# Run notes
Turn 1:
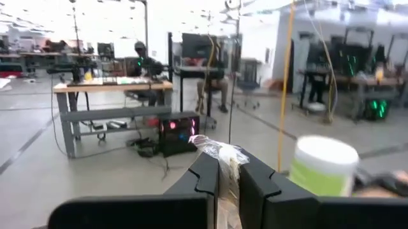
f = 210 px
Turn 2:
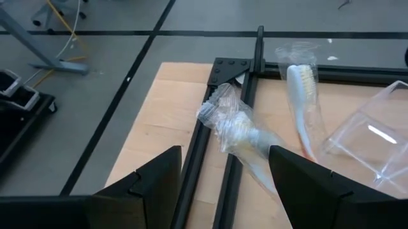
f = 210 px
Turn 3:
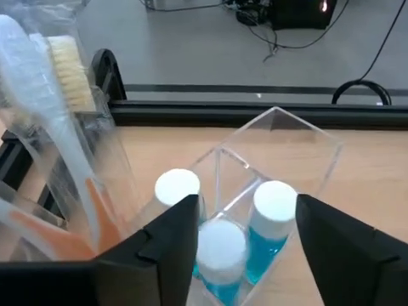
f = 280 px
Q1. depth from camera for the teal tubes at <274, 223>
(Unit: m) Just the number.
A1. 0.13

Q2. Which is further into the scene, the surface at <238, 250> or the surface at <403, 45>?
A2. surface at <403, 45>

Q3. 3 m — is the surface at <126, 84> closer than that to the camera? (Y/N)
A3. Y

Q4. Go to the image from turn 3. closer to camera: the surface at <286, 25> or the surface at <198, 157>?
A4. surface at <198, 157>

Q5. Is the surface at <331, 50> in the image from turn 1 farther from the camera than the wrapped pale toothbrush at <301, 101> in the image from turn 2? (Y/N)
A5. Y

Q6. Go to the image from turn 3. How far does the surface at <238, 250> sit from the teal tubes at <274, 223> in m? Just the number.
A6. 0.02

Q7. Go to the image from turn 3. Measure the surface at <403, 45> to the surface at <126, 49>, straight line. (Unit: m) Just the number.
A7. 2.04

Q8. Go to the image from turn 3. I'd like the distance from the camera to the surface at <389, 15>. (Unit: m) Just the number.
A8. 2.27

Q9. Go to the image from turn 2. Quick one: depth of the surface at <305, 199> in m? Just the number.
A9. 0.07

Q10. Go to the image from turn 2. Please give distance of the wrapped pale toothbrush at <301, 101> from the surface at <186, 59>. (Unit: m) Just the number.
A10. 1.57

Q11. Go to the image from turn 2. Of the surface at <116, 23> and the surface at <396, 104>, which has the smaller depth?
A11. surface at <396, 104>

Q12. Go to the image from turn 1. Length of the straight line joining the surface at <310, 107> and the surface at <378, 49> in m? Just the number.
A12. 2.16

